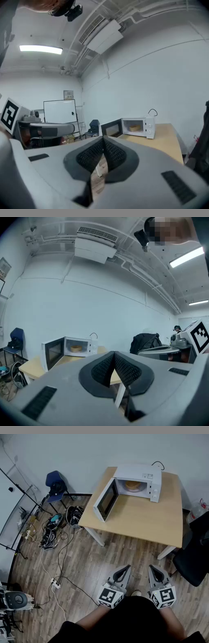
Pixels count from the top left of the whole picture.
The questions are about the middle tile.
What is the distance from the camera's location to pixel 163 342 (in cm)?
208.5

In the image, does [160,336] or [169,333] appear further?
[169,333]

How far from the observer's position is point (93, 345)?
0.721 metres

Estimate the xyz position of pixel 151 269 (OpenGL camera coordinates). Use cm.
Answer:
(140.4, 163.6, -122.3)

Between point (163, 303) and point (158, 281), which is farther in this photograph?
point (163, 303)

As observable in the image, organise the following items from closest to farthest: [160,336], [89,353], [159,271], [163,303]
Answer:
[89,353], [159,271], [160,336], [163,303]

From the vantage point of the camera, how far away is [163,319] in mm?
2127

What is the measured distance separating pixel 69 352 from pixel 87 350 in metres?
0.234

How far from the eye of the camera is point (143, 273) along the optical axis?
1147 millimetres

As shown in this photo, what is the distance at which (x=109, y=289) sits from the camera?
144.0 cm

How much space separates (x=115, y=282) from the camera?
4.903 ft

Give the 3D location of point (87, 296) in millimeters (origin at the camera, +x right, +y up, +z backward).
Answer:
(-388, 548, -1291)

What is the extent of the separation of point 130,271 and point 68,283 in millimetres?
1558

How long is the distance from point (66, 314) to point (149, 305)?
2.502 metres

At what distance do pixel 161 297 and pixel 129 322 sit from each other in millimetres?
2449

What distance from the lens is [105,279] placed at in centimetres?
142.0

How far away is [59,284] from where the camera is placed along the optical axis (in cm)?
112.5

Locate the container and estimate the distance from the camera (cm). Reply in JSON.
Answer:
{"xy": [75, 349], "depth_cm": 73.9}
